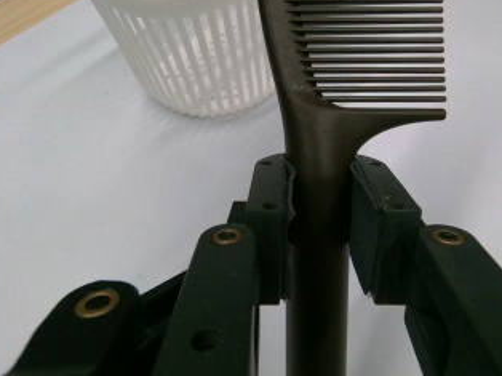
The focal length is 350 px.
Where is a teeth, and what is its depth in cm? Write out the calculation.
Position in the image: (373, 61)
Edges: (298, 49), (443, 49)
Size in the image = 443 - 298 = 145 px
Actual size ≈ 4.2 cm
Distance = focal length * actual size / size in the image = 350 * 4.2 / 145 = 10.1 cm
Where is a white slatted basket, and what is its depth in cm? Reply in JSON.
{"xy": [187, 34], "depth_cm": 16.8}
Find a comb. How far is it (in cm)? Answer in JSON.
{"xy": [354, 44], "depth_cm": 10.1}
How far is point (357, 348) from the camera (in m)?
0.163
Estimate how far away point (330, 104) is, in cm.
9.9
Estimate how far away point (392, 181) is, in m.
0.092
